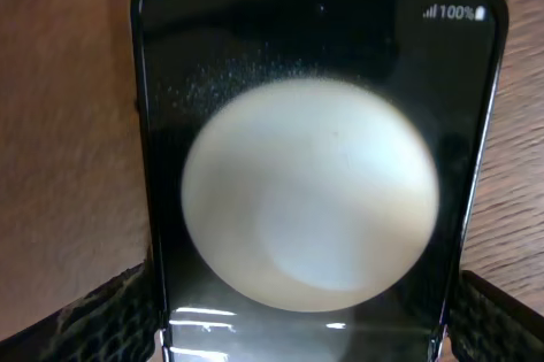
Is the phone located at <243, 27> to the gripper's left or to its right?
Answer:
left
